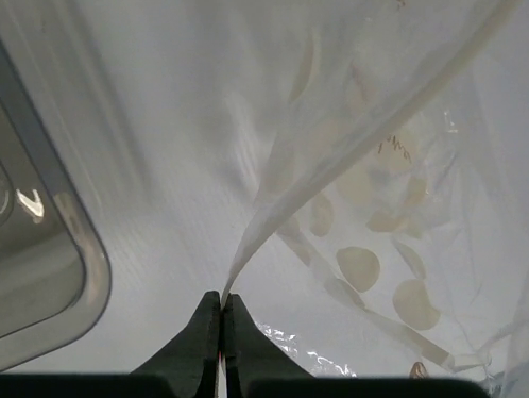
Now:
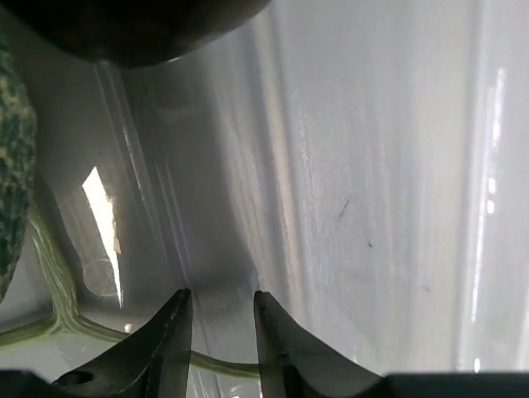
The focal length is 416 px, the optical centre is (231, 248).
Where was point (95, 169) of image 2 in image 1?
out of view
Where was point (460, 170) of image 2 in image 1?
out of view
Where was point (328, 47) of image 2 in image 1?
out of view
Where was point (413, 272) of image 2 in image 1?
[105, 64]
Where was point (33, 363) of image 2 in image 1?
out of view
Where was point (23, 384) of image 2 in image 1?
on the gripper
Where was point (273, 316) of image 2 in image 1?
on the gripper
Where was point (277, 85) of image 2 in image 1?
out of view
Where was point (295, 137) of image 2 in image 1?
out of view
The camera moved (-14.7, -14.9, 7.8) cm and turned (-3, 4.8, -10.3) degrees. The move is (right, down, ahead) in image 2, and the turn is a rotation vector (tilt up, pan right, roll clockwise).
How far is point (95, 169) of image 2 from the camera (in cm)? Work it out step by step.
In image 1: out of view, so can't triangulate
Depth ≈ 12.8 cm
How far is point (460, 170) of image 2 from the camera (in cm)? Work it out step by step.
In image 1: out of view, so can't triangulate
Depth ≈ 14.7 cm
